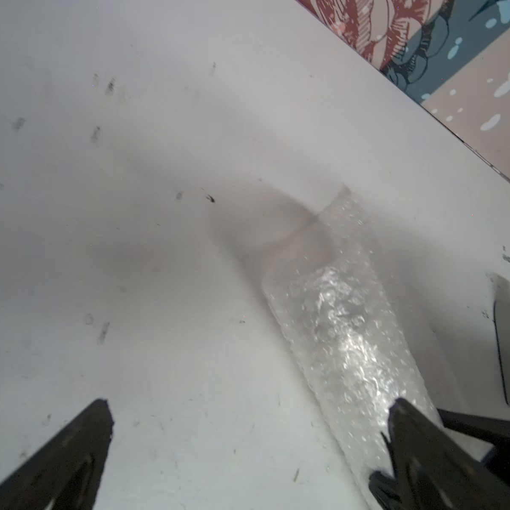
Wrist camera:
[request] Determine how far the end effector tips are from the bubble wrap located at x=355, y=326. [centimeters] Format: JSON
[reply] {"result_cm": 9.8}
